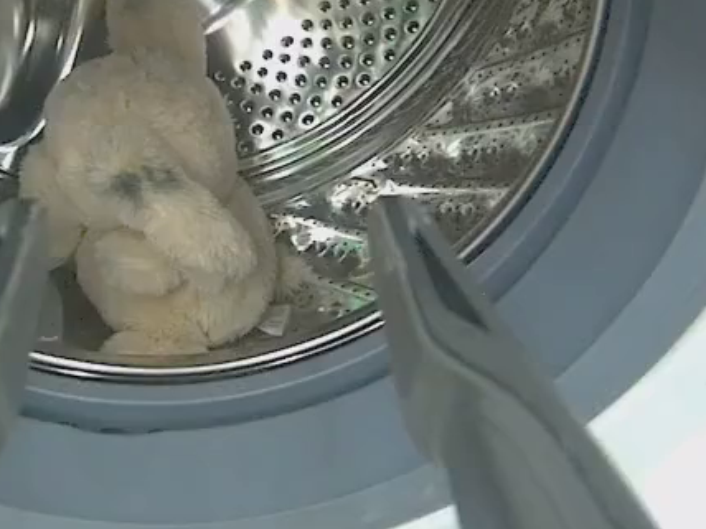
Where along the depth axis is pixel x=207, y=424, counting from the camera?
Close to 335 mm.
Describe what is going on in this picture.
A cream-coloured plush toy is sitting inside a shiny metal drum with small holes, like that of a washing machine. A grey-blue rim surrounds the opening, and the two grey fingers of a gripper reach in from the edges of the view.
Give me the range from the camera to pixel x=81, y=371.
About 340 mm from the camera.
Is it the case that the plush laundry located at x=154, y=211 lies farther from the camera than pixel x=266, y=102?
no
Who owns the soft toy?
The photo can't show that.
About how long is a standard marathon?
About 42 kilometres.
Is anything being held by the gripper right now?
No, the gripper's fingers are open and not holding anything.
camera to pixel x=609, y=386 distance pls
It's roughly 289 mm from the lens.
